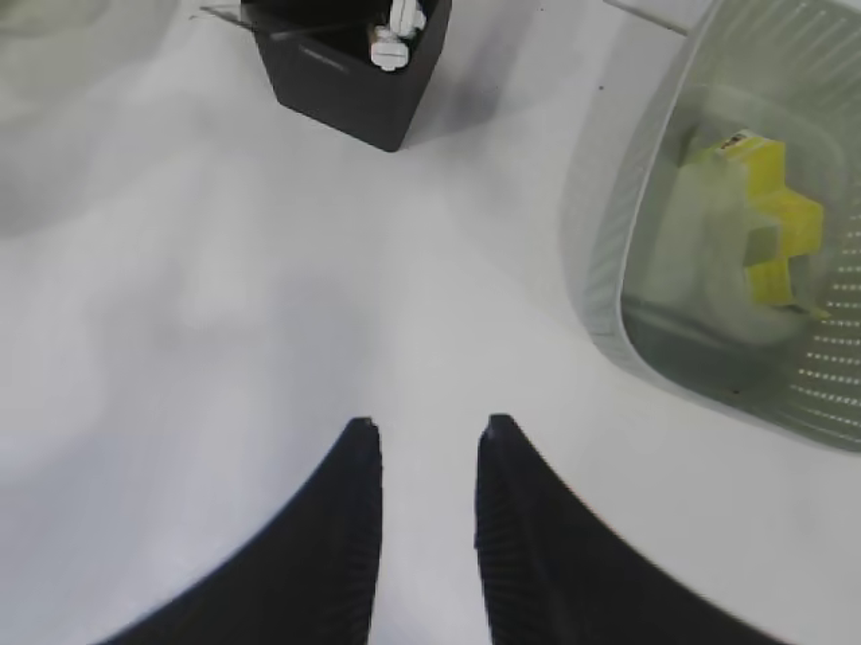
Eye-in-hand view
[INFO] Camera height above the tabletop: 36.1 centimeters
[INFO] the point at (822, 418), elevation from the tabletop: 3.8 centimeters
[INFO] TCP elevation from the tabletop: 23.8 centimeters
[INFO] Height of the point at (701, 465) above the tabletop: 0.0 centimeters
